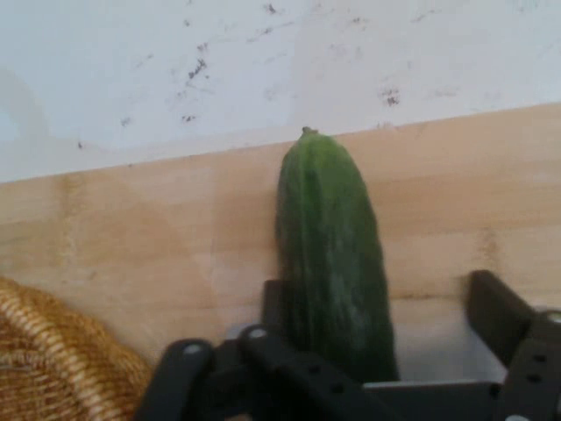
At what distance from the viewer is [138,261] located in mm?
247

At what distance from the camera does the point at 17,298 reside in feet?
0.597

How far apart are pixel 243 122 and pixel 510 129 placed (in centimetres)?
11.5

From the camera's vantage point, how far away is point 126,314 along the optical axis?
0.799 ft

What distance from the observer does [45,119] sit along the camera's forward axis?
28.1cm

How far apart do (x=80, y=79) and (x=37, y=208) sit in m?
0.070

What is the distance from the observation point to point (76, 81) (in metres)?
0.280

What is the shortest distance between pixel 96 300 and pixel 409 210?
148 millimetres

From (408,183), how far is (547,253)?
59mm

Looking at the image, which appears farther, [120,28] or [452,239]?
[120,28]

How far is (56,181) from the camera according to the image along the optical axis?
0.269 metres

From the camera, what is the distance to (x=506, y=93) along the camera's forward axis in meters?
0.217

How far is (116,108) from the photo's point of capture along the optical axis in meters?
0.270

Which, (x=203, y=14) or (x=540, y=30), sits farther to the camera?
(x=203, y=14)

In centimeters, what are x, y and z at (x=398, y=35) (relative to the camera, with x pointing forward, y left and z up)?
(23.5, -5.2, 7.7)

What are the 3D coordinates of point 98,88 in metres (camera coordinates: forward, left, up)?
(0.275, 0.094, 0.063)

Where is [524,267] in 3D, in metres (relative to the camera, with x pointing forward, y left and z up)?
(0.207, -0.094, -0.022)

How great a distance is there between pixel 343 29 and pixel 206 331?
14.9 cm

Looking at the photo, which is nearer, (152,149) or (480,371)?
(480,371)

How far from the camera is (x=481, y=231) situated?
8.39 inches

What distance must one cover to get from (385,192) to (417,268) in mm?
34
